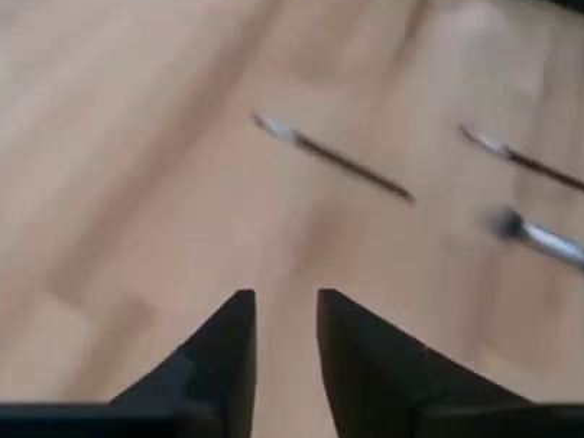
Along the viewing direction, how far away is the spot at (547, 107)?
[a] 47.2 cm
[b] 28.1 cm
a
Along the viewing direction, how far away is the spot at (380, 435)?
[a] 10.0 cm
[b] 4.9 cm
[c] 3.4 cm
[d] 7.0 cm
d
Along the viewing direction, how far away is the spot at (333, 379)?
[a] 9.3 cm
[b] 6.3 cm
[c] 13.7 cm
a
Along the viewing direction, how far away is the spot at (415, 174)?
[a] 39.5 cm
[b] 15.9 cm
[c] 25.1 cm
a
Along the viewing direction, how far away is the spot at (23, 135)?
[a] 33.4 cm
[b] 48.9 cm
a
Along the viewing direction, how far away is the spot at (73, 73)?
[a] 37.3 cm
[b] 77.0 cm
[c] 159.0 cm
a
